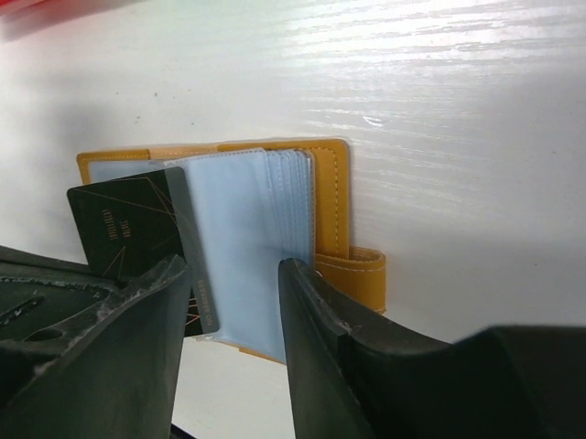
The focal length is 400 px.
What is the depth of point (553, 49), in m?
0.11
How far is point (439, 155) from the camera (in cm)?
13.1
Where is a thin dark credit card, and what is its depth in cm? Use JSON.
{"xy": [133, 212], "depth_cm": 17.8}
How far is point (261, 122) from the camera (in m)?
0.17
